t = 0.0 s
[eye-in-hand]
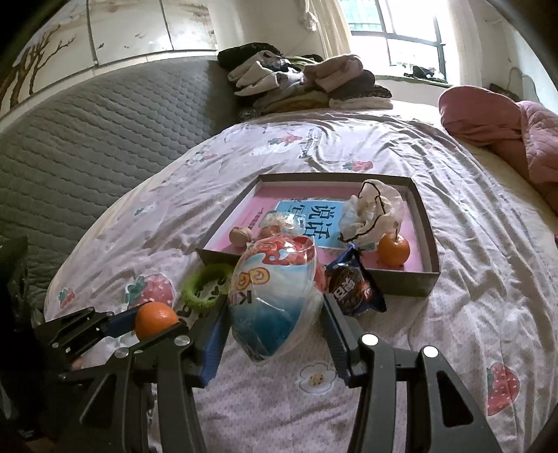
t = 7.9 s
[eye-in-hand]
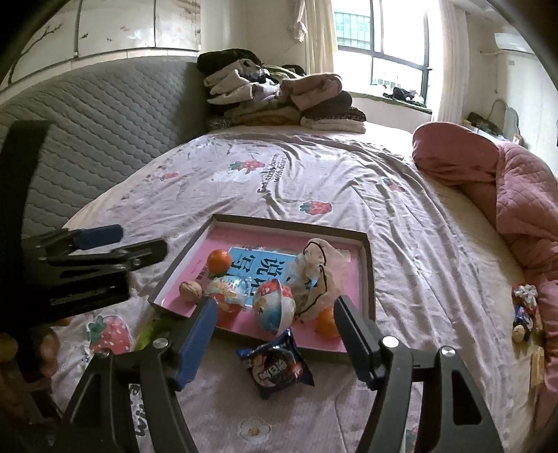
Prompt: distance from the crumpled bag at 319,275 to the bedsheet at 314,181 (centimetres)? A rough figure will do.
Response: 35

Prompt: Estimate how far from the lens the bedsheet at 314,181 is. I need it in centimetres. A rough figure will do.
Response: 56

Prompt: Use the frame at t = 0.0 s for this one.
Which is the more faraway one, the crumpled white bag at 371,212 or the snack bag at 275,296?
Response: crumpled white bag

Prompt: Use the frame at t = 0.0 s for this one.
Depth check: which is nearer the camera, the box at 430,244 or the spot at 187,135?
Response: box at 430,244

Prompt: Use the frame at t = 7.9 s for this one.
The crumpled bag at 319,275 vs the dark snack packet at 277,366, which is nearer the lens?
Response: dark snack packet

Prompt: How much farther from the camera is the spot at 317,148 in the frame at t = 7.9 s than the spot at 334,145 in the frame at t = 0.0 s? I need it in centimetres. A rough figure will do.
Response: 20

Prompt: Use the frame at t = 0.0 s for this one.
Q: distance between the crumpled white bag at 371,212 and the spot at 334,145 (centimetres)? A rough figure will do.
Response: 37

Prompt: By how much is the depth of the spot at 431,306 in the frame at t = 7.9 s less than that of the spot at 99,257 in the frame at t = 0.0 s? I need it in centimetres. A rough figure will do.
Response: 9

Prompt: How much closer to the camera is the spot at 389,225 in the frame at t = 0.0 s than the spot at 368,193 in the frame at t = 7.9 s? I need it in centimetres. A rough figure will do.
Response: 30

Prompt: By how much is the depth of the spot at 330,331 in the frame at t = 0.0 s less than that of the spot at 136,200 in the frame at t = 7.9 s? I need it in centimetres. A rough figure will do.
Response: 43

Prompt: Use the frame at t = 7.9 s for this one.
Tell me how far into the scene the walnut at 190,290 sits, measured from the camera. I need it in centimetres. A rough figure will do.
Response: 28

